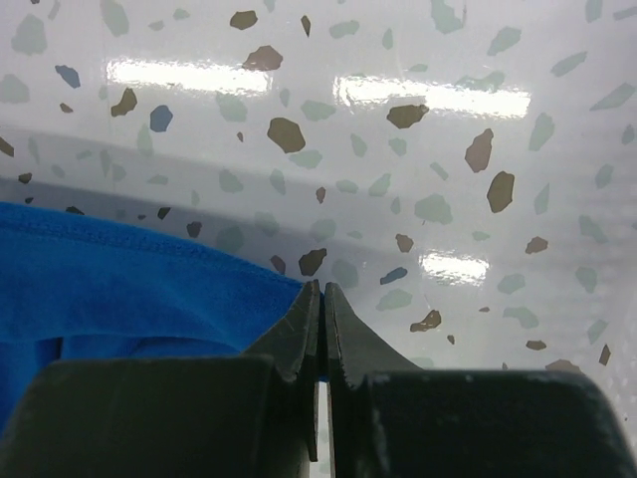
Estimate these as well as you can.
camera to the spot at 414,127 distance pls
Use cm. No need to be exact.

19

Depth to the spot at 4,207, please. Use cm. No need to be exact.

22

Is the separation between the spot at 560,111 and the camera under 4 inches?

No

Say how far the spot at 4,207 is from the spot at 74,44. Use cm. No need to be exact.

10

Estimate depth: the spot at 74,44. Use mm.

208

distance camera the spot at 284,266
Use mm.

226

